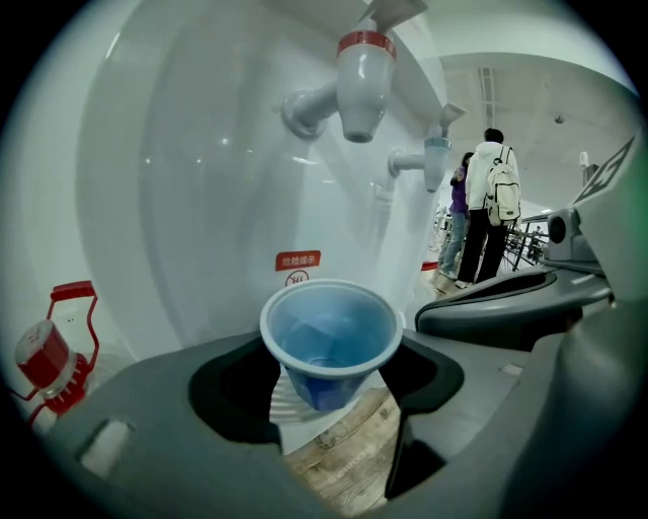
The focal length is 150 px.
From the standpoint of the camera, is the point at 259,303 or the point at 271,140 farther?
the point at 259,303

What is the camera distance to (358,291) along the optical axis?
96 mm

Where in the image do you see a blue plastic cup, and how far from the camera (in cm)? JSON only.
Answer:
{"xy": [329, 340], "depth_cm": 10.0}

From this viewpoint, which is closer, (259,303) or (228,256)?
(228,256)

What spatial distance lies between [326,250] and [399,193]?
116mm

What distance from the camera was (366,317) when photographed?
0.094m

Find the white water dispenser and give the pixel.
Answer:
[214, 171]

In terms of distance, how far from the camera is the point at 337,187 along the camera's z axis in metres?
0.102

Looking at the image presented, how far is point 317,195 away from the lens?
0.094 m

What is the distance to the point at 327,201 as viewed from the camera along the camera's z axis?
100 mm

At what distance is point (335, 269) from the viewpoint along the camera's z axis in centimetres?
12.8

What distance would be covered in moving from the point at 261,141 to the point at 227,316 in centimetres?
9.9

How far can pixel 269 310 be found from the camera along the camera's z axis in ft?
0.246

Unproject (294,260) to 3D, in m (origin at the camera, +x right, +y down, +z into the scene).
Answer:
(-0.021, 0.002, 0.099)

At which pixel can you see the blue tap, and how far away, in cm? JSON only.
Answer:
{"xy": [433, 163], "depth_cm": 10.4}

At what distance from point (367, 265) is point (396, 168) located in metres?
0.106

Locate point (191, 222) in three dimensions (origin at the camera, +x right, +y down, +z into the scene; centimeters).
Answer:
(-6.0, -1.6, 5.5)

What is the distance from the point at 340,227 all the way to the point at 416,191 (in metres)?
0.140

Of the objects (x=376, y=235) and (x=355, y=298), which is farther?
(x=376, y=235)

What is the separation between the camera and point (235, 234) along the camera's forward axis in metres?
0.070
